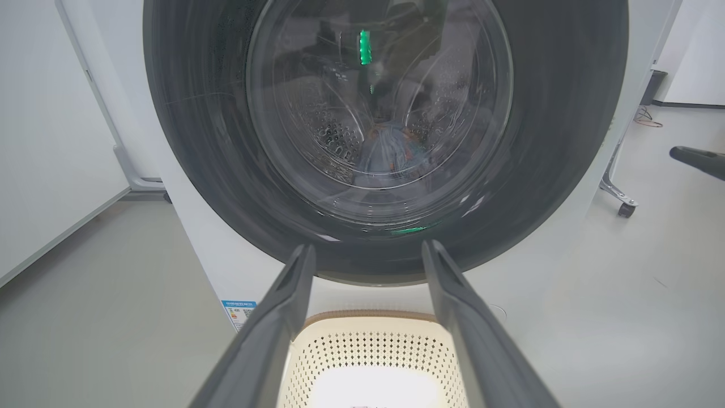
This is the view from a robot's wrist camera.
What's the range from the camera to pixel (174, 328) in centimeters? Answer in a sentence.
It's about 60.1cm away.
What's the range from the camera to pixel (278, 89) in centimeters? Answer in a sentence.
It's about 33.3cm away.
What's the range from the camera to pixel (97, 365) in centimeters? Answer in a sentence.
It's about 52.2cm away.
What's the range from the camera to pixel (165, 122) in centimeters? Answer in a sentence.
It's about 30.7cm away.
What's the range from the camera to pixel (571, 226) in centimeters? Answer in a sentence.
It's about 39.0cm away.
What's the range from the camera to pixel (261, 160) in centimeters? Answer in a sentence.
It's about 36.0cm away.
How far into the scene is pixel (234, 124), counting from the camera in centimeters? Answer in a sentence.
It's 33.3cm away.
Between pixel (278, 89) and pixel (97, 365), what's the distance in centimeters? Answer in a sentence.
I'd say 65.2cm.
